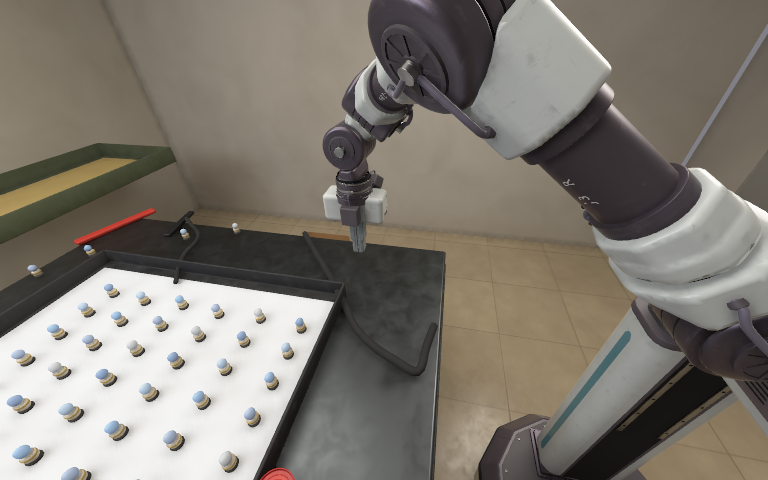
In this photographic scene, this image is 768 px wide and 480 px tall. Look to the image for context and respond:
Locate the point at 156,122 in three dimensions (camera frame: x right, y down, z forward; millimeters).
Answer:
(-1799, -929, 2268)

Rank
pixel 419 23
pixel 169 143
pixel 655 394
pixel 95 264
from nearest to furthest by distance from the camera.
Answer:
pixel 419 23
pixel 655 394
pixel 95 264
pixel 169 143

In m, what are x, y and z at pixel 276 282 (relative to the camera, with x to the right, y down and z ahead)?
(-0.323, 0.128, 0.863)

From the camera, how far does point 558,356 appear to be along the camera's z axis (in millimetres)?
1445

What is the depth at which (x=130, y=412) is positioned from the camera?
0.583 meters

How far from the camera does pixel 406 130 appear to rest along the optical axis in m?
1.932

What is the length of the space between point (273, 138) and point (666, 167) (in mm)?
2334

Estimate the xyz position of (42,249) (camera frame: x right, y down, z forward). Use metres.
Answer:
(-2.010, 0.056, 1.688)

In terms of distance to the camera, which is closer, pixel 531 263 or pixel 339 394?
pixel 339 394

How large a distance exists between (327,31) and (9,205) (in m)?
1.788

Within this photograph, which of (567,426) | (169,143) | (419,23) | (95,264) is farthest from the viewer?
(169,143)

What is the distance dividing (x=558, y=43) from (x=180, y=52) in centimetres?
257.6

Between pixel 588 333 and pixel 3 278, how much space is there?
317.1 centimetres

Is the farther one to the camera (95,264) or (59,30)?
(59,30)

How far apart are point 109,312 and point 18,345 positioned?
18.2 centimetres

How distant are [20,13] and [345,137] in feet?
7.817

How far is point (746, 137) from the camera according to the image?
1438 mm

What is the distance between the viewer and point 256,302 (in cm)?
81.3

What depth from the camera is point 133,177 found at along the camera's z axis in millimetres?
1532

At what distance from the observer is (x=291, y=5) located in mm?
1656

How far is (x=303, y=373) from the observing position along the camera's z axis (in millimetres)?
595

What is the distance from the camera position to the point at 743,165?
4.718 feet

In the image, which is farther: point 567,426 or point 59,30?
point 59,30
